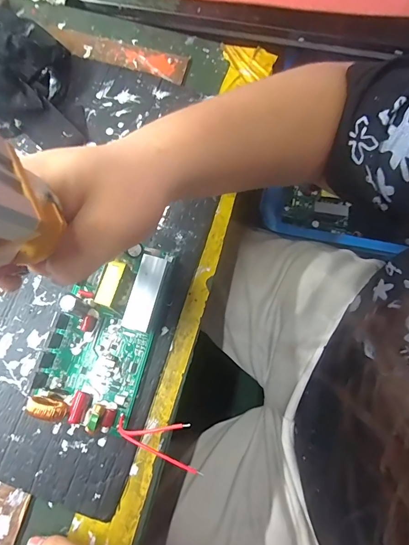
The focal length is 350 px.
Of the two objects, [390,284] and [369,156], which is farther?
[390,284]

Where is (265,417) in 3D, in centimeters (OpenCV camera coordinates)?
(8.5, 20.7, 51.8)

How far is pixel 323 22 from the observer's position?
1.443 feet

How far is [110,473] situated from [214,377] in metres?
0.327

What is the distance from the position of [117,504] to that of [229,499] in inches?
7.12

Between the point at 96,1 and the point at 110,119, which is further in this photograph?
the point at 96,1

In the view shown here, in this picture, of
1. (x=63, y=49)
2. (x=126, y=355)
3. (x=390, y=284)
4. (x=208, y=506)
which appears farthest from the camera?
(x=208, y=506)

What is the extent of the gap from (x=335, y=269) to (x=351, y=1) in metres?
0.324

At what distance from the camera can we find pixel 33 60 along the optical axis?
36.8 cm

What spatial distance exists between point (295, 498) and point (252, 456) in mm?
74

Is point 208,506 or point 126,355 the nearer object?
point 126,355

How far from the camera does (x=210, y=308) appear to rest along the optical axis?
0.542m

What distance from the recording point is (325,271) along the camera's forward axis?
478 mm

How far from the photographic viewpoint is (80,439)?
33.2cm

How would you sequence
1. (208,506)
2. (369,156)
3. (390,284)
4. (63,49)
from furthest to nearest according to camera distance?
1. (208,506)
2. (63,49)
3. (390,284)
4. (369,156)

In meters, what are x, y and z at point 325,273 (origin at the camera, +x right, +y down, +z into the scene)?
(0.159, 0.000, 0.475)

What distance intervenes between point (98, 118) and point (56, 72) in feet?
0.236

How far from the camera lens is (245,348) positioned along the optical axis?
53.4 cm

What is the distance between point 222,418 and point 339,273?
0.319m

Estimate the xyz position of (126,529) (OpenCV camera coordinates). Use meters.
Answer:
(-0.072, 0.234, 0.326)

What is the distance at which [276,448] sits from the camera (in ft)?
1.546

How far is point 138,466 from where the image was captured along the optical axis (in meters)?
0.336

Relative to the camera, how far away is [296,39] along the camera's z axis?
499mm
